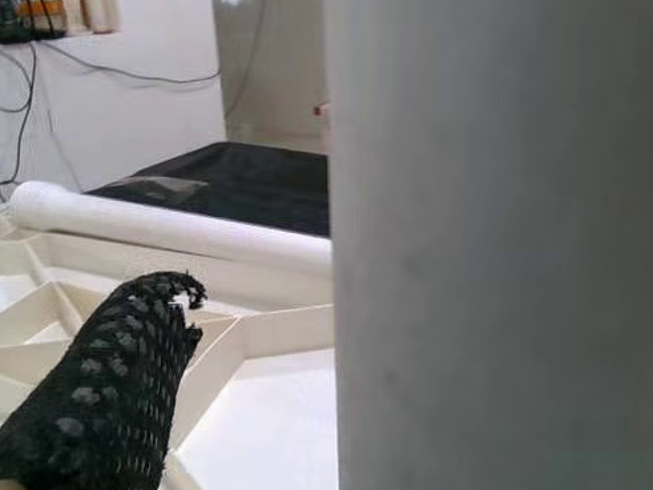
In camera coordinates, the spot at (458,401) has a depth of 0.042 metres.
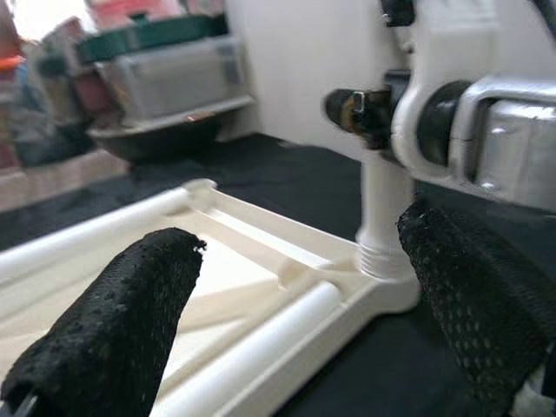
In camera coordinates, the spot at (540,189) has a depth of 0.147 metres.
